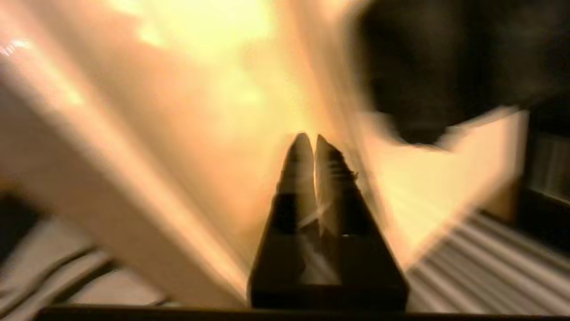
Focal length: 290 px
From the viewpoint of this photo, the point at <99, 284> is 26 inches away.
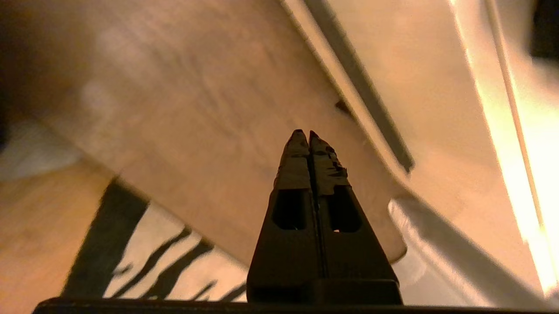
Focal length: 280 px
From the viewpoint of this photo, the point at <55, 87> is 18 inches away.
